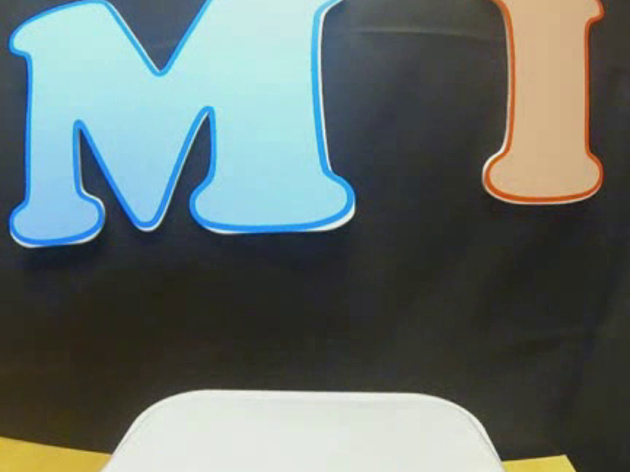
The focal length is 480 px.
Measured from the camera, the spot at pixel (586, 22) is 15.6 inches away.
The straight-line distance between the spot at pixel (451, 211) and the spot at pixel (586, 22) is 11.9 inches.
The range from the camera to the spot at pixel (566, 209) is 17.4 inches.
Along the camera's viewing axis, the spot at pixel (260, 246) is 17.4 inches out.
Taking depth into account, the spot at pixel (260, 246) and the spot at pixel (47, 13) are 15.2 inches apart.
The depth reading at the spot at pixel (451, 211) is 17.3 inches.
